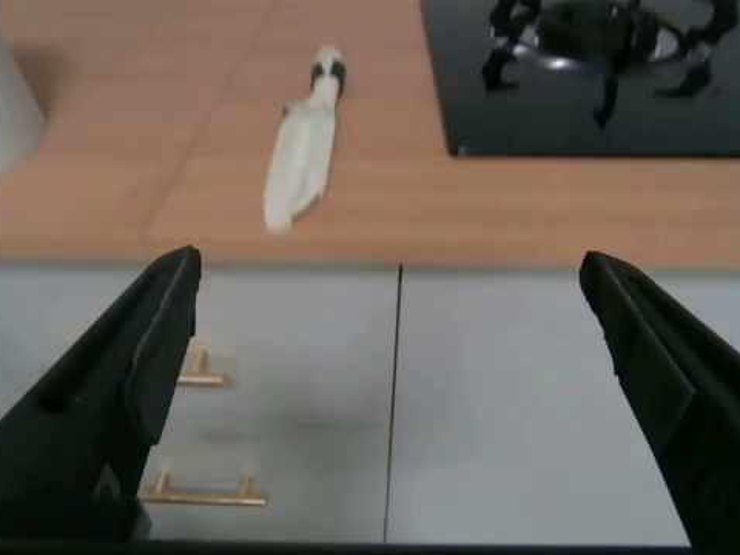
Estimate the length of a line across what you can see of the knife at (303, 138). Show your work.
Actual span ≈ 3.9 cm
Edge pixels: (277, 134), (333, 144)
Span in pixels = √((333 - 277)² + (144 - 134)²) = 57 px
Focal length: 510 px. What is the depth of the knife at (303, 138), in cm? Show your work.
Depth = focal length · actual span / span in pixels = 510 · 3.9 / 57 = 34.9 cm
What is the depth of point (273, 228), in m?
0.292
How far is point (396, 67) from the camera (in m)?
0.458
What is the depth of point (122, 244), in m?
0.284
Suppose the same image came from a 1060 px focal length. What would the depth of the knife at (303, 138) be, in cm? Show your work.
Depth = focal length · actual span / span in pixels = 1060 · 3.9 / 57 = 72.5 cm
